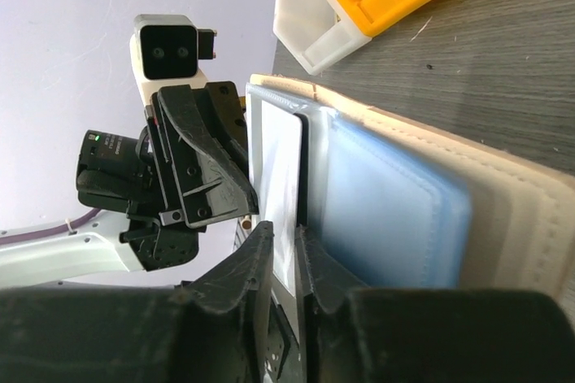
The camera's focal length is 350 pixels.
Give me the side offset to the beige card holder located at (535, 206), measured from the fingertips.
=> right 51 millimetres
